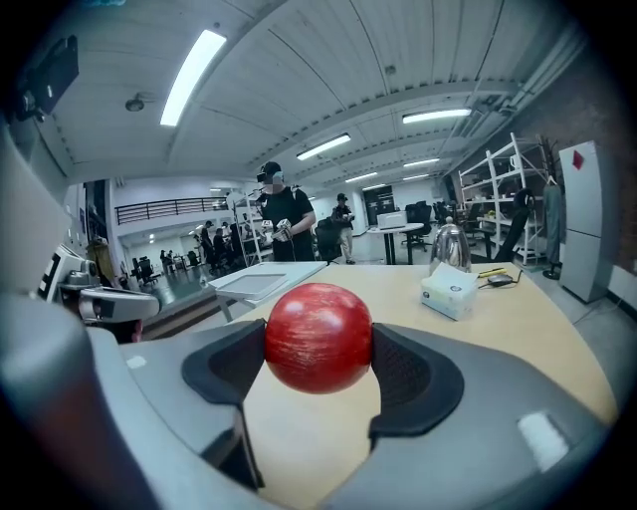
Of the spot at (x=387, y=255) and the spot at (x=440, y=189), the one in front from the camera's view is the spot at (x=387, y=255).
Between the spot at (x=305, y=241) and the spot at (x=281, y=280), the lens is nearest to the spot at (x=281, y=280).
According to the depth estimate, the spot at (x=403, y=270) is 2.1ft from the camera.
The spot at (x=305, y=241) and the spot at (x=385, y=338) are 4.2ft apart.
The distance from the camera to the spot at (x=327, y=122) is 7.1ft.
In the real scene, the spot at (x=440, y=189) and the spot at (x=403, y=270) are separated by 18.9ft, point to point.
